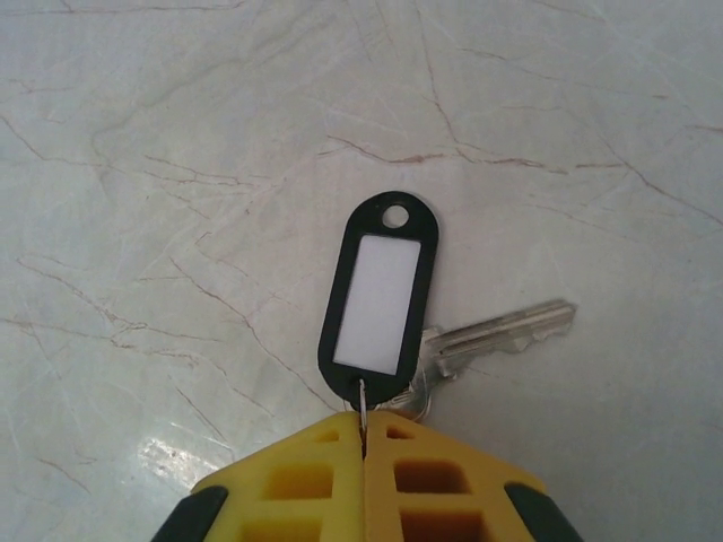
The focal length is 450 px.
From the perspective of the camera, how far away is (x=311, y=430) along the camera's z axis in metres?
0.081

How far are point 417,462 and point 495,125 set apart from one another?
0.077 metres

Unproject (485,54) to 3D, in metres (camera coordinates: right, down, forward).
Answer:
(0.032, -0.054, 0.108)

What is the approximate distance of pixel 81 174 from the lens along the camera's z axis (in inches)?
5.06

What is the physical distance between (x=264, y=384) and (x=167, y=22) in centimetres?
11.2

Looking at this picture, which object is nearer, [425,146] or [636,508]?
[636,508]

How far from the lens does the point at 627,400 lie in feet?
0.287

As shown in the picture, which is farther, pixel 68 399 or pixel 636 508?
pixel 68 399

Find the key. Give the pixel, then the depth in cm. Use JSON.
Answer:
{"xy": [501, 335], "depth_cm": 9.5}

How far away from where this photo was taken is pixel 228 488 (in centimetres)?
6.4

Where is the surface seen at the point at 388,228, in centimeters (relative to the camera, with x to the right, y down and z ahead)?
(0.7, -1.0, 10.3)

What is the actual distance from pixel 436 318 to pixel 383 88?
6.0 centimetres

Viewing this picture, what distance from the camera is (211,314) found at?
111 millimetres

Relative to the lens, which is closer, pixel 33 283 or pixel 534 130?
pixel 534 130

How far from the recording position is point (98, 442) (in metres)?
0.110

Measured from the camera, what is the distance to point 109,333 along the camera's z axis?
0.116 meters

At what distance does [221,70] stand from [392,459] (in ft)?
0.365

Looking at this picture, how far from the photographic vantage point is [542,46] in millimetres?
106
